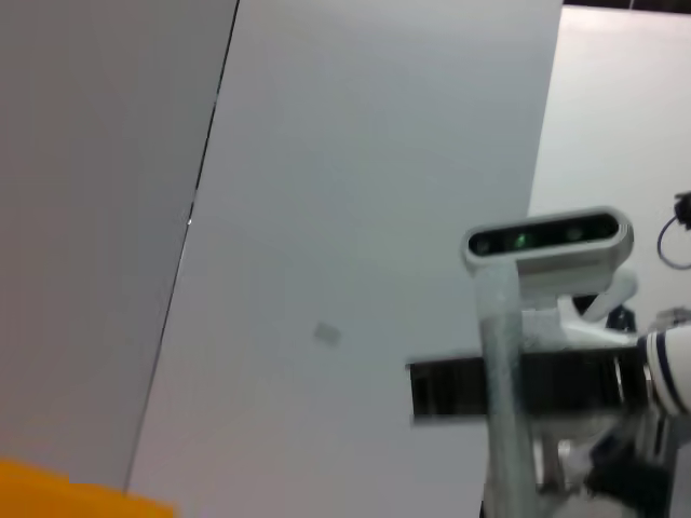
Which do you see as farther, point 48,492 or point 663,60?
point 663,60

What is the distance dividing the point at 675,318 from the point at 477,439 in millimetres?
1412

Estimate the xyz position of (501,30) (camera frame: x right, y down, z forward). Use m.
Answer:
(0.196, -0.278, 0.798)

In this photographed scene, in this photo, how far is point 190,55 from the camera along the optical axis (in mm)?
757

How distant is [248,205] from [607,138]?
2.053 m

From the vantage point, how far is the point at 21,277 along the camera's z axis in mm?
547

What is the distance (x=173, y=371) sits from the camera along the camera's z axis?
2.581 feet

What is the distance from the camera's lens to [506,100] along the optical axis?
783 millimetres

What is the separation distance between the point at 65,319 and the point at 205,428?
0.234 m

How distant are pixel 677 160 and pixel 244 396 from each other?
87.49 inches

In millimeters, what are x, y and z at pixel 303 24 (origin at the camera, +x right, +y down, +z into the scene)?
(-43, -299, 832)

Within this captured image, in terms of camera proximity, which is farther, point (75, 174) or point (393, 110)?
point (393, 110)

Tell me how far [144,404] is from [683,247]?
217.0 centimetres

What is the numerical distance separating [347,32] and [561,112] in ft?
6.267

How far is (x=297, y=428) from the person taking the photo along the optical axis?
2.478 ft

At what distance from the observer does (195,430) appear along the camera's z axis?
77.3cm

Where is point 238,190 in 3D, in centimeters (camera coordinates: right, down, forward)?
(-12.3, -8.8, 80.9)

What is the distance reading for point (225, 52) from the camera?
0.836m

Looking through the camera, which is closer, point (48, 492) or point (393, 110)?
point (48, 492)

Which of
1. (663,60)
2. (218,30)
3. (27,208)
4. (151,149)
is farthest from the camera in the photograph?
(663,60)

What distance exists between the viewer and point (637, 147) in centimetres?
246.6

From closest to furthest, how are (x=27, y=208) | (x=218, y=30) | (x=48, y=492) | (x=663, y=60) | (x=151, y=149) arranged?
(x=48, y=492) → (x=27, y=208) → (x=151, y=149) → (x=218, y=30) → (x=663, y=60)

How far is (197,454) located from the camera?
2.524 feet
